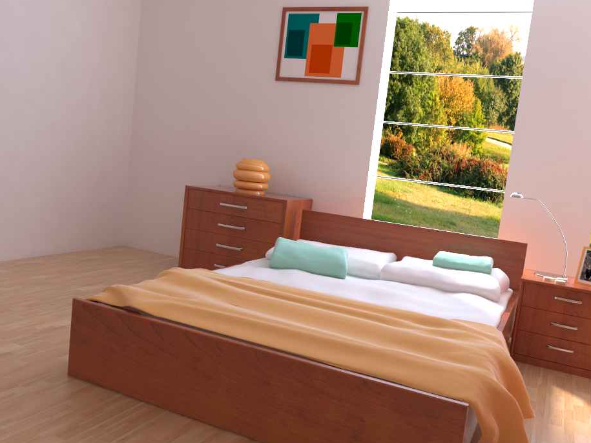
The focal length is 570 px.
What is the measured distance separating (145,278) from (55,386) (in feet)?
5.80

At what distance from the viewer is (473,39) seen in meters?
5.55

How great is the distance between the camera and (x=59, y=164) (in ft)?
13.6

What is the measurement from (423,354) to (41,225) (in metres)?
3.19

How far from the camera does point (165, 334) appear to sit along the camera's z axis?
1937 millimetres

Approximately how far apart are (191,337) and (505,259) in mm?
2129

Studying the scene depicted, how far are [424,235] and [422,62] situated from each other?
9.17 feet

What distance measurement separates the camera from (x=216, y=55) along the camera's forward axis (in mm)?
4382

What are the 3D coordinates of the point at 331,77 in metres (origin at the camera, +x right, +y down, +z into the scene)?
(0.25, -1.01, 3.99)

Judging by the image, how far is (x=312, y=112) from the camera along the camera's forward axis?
13.3 ft

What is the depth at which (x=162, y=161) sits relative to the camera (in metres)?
4.65

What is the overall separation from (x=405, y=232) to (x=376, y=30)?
138cm

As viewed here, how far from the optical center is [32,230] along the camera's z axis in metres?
4.02

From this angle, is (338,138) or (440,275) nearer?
(440,275)

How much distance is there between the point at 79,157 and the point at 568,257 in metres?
3.44

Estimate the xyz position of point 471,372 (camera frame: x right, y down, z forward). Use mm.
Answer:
(518, 447, 1685)

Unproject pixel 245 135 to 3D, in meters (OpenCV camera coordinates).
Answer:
(-0.37, -0.64, 4.31)

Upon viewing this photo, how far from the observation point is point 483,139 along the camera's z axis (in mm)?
5570

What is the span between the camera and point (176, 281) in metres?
2.42

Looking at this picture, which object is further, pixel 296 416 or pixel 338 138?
pixel 338 138

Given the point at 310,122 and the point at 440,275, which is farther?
the point at 310,122

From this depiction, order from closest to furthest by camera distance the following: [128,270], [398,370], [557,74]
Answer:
1. [398,370]
2. [557,74]
3. [128,270]

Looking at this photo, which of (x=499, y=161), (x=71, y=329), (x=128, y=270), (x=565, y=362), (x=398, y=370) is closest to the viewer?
(x=398, y=370)
